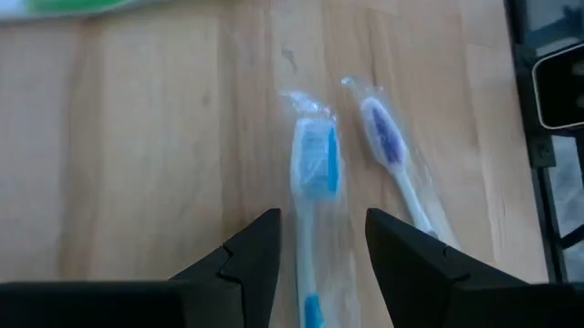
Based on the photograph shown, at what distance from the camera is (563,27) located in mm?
193

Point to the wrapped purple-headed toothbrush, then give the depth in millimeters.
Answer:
(388,145), 129 millimeters

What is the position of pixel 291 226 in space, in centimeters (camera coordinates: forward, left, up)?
(11.0, 0.1, -2.2)

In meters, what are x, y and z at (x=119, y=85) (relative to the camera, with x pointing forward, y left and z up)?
(0.094, 0.056, 0.026)

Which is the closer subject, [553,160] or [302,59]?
[302,59]

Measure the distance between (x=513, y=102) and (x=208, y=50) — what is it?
17.5cm

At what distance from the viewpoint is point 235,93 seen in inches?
4.28

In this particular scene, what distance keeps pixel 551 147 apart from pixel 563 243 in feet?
0.192

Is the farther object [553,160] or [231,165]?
[553,160]

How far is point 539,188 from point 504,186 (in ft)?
0.108

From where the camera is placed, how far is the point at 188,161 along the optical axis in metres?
0.099

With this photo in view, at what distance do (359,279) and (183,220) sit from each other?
0.072 metres

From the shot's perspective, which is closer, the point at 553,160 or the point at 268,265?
the point at 268,265

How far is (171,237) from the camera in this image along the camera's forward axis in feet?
0.309

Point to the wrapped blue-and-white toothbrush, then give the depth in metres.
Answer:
(314, 182), 0.114 metres

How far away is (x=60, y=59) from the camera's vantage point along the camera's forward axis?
0.291 ft

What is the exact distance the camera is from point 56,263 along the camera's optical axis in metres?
0.082

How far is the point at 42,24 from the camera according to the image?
88 mm

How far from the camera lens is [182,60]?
4.04 inches
